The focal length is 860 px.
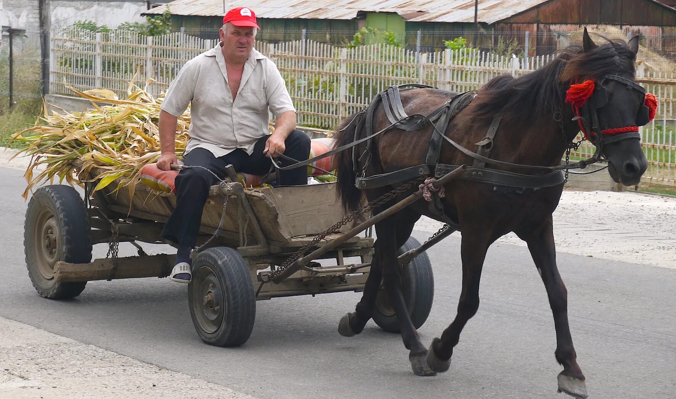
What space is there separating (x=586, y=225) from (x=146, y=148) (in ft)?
18.1

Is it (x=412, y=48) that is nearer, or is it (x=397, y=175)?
(x=397, y=175)

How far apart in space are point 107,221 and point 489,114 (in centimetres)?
326

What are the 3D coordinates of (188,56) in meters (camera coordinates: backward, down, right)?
(-18.05, -3.00, -3.14)

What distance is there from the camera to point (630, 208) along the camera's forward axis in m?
10.5

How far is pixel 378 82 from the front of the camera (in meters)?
14.8

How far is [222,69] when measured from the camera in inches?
216

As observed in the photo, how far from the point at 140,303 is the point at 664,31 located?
75.9 ft

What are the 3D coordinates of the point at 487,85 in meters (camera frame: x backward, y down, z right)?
(-4.50, -0.60, 0.78)

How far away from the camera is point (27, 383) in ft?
14.5

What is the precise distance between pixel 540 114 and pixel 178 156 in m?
2.69

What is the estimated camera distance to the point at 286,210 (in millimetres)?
5250

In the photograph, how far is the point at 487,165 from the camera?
14.1 ft

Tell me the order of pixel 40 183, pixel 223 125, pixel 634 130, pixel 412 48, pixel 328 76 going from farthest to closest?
pixel 412 48
pixel 328 76
pixel 40 183
pixel 223 125
pixel 634 130

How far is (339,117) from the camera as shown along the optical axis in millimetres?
15492

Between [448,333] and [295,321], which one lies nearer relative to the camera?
[448,333]

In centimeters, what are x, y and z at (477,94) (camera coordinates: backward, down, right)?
(-456, -56, 74)

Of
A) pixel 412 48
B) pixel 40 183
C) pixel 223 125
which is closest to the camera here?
pixel 223 125

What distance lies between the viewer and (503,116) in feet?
14.1

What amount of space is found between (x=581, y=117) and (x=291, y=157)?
214cm

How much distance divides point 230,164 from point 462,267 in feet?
5.89

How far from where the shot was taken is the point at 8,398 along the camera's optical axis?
4.18 metres

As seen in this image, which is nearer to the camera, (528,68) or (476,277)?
(476,277)
